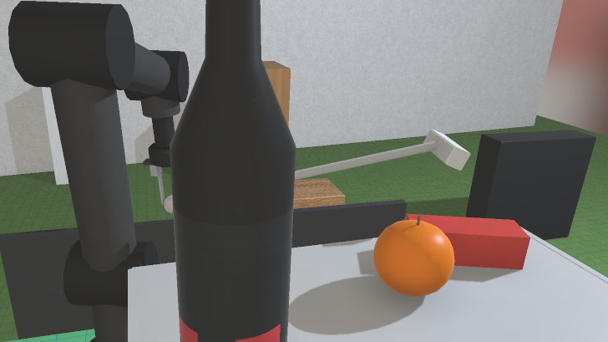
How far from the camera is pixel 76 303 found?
62.8cm

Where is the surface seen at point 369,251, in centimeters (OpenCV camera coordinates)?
(7.7, 9.4, 55.0)

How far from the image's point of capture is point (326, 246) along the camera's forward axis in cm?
55.5

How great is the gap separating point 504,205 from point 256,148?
2594mm

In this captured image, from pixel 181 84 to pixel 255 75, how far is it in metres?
0.637

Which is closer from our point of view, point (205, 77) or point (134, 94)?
point (205, 77)

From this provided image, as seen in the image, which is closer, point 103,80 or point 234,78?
point 234,78

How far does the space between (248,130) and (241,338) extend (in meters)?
0.131

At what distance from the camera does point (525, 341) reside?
1.354 ft

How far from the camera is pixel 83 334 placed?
772 mm

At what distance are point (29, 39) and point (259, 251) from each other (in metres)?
0.372

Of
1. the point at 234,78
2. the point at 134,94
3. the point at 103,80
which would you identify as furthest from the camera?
the point at 134,94

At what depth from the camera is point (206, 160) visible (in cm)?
24.9

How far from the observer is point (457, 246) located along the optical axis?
521 millimetres

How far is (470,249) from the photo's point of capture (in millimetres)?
522

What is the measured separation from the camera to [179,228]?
0.275m

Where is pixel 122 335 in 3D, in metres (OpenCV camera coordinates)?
(-0.258, 0.233, 0.648)

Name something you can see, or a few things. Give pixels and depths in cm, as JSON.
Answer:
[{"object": "block", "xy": [482, 240], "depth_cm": 51.8}]
